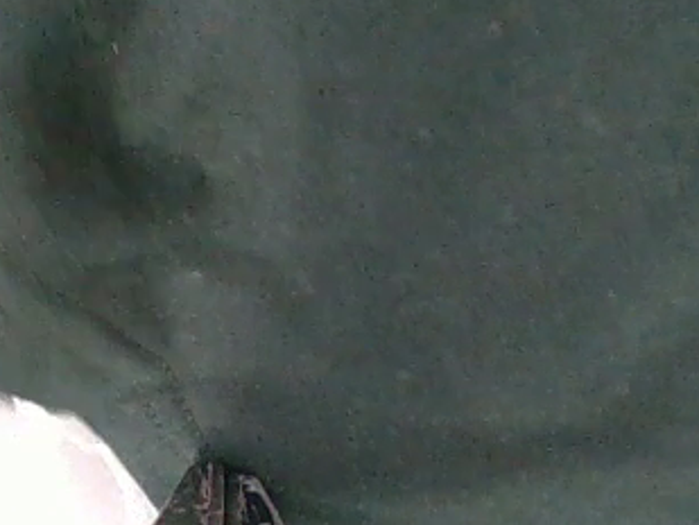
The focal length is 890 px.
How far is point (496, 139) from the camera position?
0.103 m

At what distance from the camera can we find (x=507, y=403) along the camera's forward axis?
4.65 inches

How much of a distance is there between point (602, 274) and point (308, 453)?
0.054m

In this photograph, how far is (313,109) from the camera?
0.107m

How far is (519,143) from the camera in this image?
0.102 meters

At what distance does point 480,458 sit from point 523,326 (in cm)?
2.3

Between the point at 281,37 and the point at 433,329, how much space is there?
41 mm

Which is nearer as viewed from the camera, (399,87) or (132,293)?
(399,87)

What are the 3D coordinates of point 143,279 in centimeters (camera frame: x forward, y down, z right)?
(13.2, 0.3, -3.1)

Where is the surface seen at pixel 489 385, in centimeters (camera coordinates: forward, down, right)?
(11.8, 1.6, 1.8)

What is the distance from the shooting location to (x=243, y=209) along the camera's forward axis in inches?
4.68

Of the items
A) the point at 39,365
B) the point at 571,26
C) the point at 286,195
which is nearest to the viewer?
the point at 571,26

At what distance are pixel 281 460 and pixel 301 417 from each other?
11mm

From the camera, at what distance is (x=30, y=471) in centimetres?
19.3

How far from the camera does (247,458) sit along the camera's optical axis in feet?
0.464

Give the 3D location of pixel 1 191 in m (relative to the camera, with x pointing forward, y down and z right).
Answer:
(0.129, -0.011, -0.052)

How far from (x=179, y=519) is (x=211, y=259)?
0.037m

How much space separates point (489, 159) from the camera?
10.4 centimetres

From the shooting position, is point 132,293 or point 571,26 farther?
point 132,293

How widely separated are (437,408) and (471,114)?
42 millimetres

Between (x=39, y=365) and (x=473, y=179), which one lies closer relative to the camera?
(x=473, y=179)

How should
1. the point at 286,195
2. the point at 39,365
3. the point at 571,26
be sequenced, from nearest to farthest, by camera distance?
the point at 571,26 < the point at 286,195 < the point at 39,365

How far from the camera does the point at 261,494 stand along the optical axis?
0.121 m
